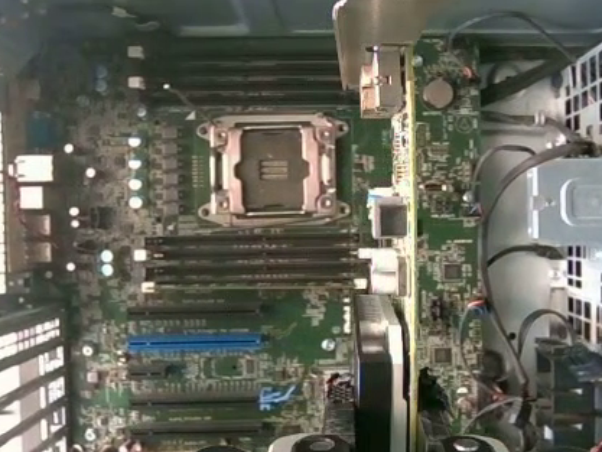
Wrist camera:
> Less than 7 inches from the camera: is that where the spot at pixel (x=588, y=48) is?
No
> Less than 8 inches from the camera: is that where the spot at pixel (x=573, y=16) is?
No
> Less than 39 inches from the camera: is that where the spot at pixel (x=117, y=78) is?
Yes
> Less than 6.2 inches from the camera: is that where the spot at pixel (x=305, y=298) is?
No
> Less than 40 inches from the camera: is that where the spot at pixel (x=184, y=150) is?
Yes
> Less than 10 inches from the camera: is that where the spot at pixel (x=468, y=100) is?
No
